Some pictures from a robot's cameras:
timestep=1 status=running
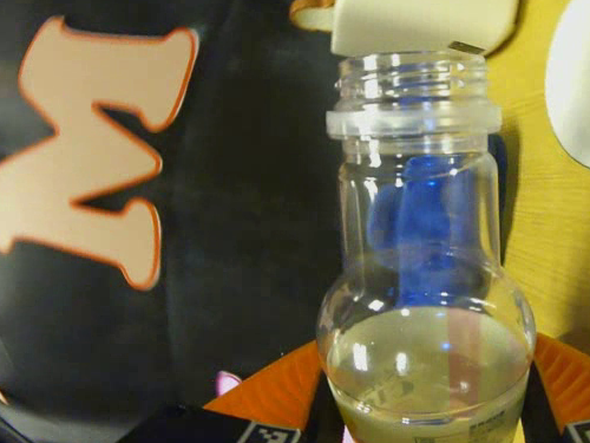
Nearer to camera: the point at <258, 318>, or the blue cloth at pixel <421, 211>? The blue cloth at pixel <421, 211>
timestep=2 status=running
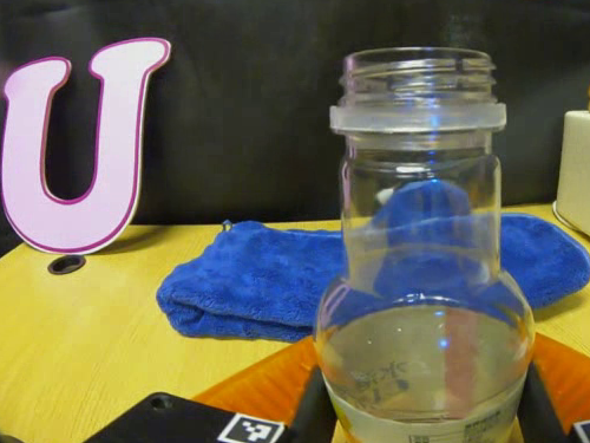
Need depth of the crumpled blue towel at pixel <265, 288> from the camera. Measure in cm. Around 26.1 cm
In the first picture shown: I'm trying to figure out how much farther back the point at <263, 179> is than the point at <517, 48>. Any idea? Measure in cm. Around 23.9 cm
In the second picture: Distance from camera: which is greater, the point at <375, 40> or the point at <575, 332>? The point at <375, 40>
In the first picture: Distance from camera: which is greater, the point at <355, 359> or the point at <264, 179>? The point at <264, 179>
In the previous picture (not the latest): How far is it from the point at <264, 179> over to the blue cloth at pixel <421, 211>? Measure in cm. Around 40.8 cm
